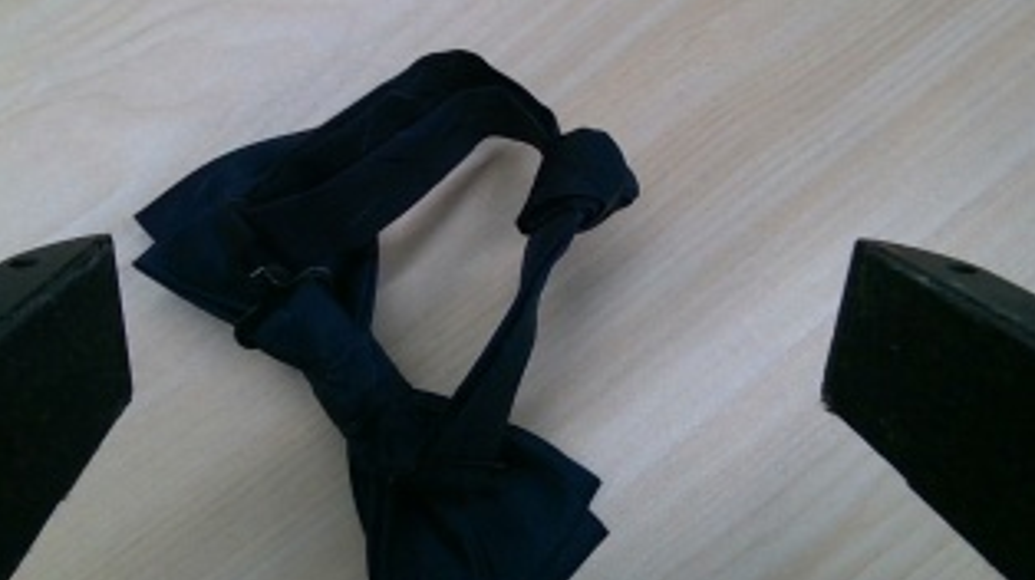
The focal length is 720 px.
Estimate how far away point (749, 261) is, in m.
0.17
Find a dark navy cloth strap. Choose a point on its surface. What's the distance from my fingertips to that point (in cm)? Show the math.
Where the fingertips would meet: at (492, 273), depth: about 11.2 cm
Dark navy cloth strap: at (482, 532), depth: about 14.6 cm
Ahead = object depth - fingertip depth = 14.6 - 11.2 = 3.4 cm
Right of the fingertips: about 0.1 cm
Down from the fingertips: about 5.3 cm
Total distance = sqrt(ahead^2 + right^2 + down^2) = sqrt(3.4^2 + 0.1^2 + 5.3^2) = 6.3 cm
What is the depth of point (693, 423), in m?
0.16
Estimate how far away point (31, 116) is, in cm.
16.8
